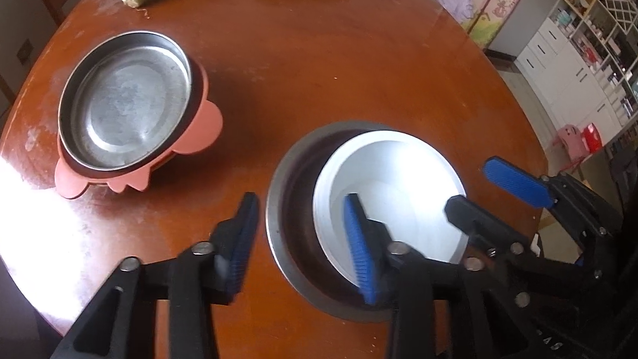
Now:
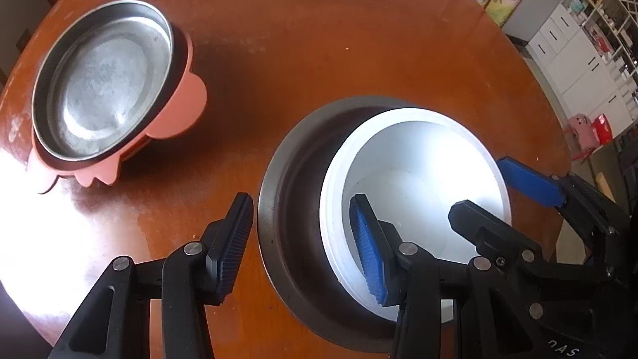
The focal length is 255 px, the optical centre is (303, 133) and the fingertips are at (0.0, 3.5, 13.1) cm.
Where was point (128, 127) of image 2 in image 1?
[153, 144]
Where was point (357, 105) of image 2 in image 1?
[343, 128]
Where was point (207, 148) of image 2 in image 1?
[218, 163]
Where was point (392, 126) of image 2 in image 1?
[370, 143]
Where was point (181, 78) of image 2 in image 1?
[200, 105]
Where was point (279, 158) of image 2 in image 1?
[283, 169]
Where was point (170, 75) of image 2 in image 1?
[190, 102]
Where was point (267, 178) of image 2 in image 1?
[272, 187]
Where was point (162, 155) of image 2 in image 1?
[179, 169]
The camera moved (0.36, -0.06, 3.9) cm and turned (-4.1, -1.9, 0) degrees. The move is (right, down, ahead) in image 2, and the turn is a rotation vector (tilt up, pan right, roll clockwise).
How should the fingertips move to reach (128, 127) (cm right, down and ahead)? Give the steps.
Same point in image 1: (153, 144)
Lens distortion: too large to triangulate
Depth ≈ 14.5 cm
Right of the camera ≈ -12.1 cm
Down from the camera ≈ -0.4 cm
Offset = (right, down, depth) - fingertips = (-12.1, -0.4, 14.5) - (0.0, 3.5, 13.1) = (-12.1, -3.9, 1.4) cm
Between the fingers? no
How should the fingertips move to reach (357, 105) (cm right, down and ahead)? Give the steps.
Same point in image 1: (343, 128)
Lens distortion: small
Corrected for the turn = (343, 128) rotated by (4.1, 1.9, 0) degrees = (352, 110)
Disparity in x = 352 - 357 = -5 px, too small to triangulate
Depth ≈ 14.6 cm
Right of the camera = (x - centre x) * depth / focal length = (357 - 303) * 14.6 / 255 = 3.1 cm
Down from the camera = (y - centre y) * depth / focal length = (105 - 133) * 14.6 / 255 = -1.6 cm
Offset = (right, down, depth) - fingertips = (3.1, -1.6, 14.6) - (0.0, 3.5, 13.1) = (3.1, -5.1, 1.5) cm
Between the fingers? no
